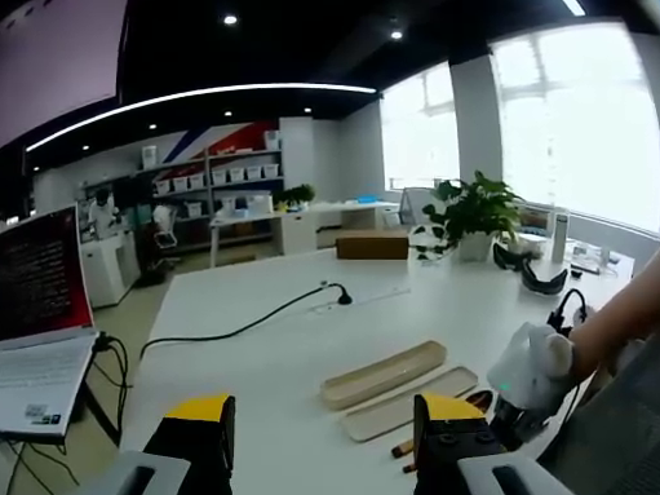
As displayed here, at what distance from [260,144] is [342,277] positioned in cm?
559.9

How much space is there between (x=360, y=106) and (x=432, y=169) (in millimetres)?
2574

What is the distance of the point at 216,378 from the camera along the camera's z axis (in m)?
0.43

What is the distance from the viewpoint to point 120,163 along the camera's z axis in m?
4.69

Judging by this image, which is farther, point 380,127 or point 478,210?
point 380,127

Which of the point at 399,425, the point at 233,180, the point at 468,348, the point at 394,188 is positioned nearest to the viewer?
the point at 399,425

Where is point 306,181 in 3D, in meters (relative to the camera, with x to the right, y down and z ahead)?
(-0.525, -1.490, 6.038)

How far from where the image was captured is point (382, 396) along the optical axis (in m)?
0.38

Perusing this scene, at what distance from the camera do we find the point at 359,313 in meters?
0.67

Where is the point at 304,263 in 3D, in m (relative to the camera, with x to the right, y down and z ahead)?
(-0.109, 0.064, 1.141)

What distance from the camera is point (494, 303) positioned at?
0.66 metres

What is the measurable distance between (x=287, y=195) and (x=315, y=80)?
249.8 cm

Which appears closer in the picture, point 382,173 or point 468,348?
point 468,348

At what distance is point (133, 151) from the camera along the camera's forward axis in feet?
15.71

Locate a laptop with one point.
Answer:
(27, 309)

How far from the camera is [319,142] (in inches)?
240.00

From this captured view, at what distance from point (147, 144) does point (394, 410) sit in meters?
6.76

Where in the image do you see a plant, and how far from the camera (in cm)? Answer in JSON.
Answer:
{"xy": [479, 210], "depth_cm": 97.2}

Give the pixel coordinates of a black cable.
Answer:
(240,327)

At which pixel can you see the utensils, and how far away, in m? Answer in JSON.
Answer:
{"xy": [404, 451], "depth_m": 0.263}

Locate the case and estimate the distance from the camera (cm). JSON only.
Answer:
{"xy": [382, 372], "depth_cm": 41.6}

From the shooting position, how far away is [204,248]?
528.1 centimetres
